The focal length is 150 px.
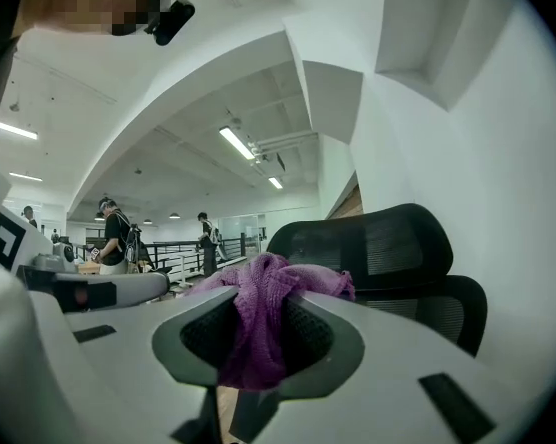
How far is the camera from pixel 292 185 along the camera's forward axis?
17.264 feet

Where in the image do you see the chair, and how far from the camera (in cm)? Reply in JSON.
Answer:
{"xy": [385, 255], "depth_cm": 25.3}

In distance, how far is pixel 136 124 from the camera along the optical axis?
2.966ft

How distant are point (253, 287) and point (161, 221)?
6.768 metres

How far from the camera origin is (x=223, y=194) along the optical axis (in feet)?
17.559

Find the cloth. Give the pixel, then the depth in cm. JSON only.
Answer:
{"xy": [263, 308], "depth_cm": 9.0}

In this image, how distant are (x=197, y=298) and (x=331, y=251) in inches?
11.50

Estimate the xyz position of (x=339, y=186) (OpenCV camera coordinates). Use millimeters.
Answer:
(640, -361, 1499)

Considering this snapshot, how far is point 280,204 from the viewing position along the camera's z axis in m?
5.299

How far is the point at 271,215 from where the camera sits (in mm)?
5321

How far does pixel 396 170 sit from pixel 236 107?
2.760 metres

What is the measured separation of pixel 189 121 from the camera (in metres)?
2.228

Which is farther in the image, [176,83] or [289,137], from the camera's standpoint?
[289,137]

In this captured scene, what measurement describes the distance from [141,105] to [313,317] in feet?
5.930

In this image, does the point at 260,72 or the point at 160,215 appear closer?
the point at 260,72

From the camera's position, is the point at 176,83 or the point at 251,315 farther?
the point at 176,83

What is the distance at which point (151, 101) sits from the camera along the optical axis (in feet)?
2.469

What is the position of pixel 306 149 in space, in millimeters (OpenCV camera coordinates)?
(723, -1767, 3471)

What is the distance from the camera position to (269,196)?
533.4 centimetres
